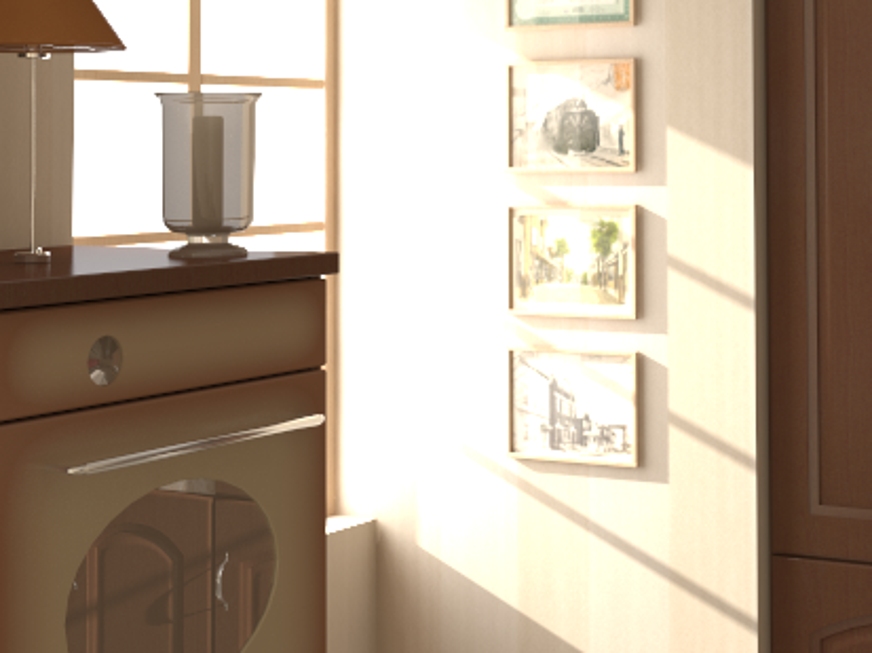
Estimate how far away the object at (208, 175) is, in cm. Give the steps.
Edge pixels: (210, 92), (210, 261)
Actual size ≈ 23.0 cm
Size in the image = 261 − 92 = 169 px
Focal length ≈ 1870 px
Depth = focal length × actual size ÷ size in the image = 1870 × 23.0 ÷ 169 = 254.5 cm
